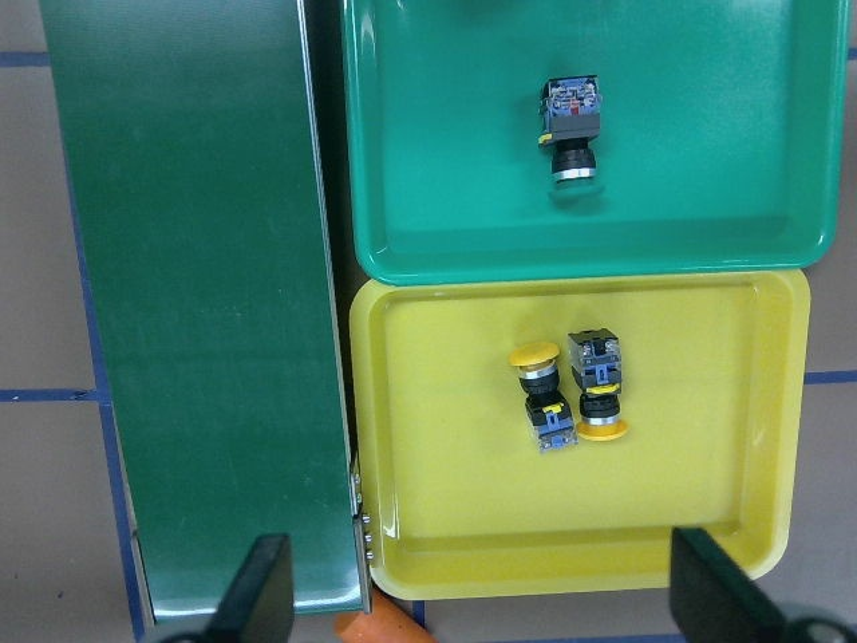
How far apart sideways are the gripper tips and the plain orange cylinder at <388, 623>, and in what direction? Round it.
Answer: left: 5 centimetres
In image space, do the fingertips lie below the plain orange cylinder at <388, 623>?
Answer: nope
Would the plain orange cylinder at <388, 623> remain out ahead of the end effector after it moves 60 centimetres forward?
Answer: nope
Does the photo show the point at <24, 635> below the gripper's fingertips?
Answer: yep
